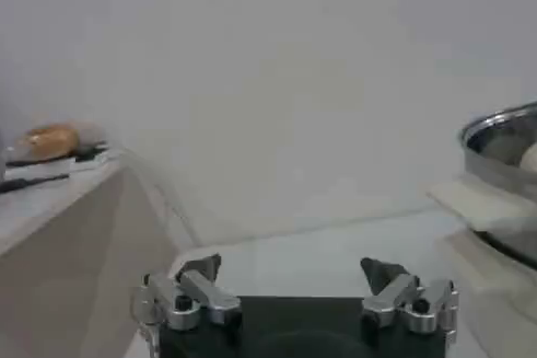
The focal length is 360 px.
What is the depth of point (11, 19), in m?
0.614
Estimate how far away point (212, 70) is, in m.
0.621
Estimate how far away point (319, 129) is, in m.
0.643
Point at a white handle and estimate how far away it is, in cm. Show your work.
Location: (493, 211)
Opposite edges: (434, 186), (535, 229)
Apparent size = √((535 − 434)² + (229 − 186)²) = 110 px
Actual size ≈ 8.4 cm
Depth = focal length × actual size ÷ apparent size = 360 × 8.4 ÷ 110 = 27.5 cm
